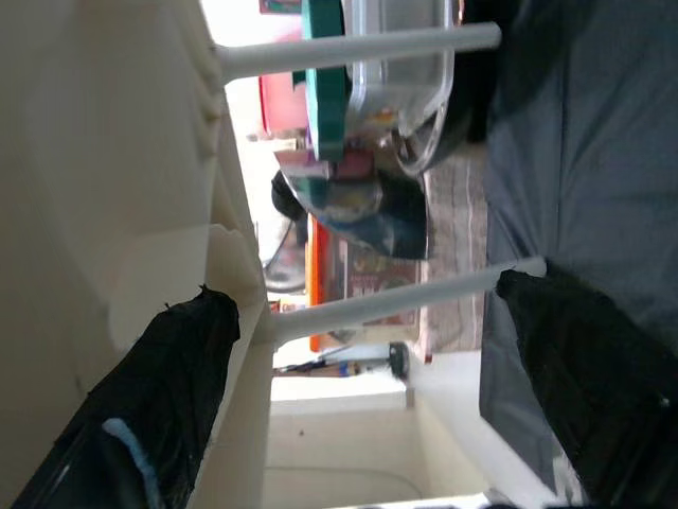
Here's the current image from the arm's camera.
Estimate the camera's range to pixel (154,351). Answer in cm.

7.0

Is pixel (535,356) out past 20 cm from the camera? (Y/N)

N

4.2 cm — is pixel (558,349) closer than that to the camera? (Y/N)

N

